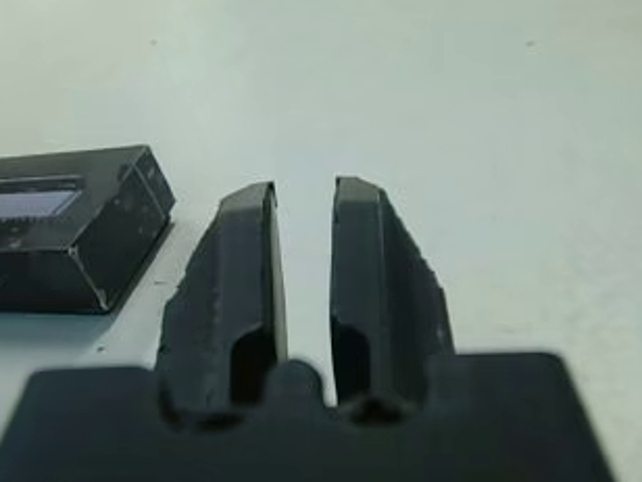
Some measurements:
the point at (632, 249) or the point at (618, 9) farther away - the point at (618, 9)
deeper of the point at (215, 51) and the point at (132, 326) - the point at (215, 51)
viewer distance to the point at (42, 197) - 20.1 cm
the point at (257, 107) to the point at (1, 309) depth separation - 8.1 cm
d(the point at (618, 9), the point at (132, 326)) - 24.9 cm
real distance the point at (1, 309) to the point at (257, 107) - 14.0 cm
Euclidean distance the point at (42, 197) to the point at (215, 51) - 18.4 cm
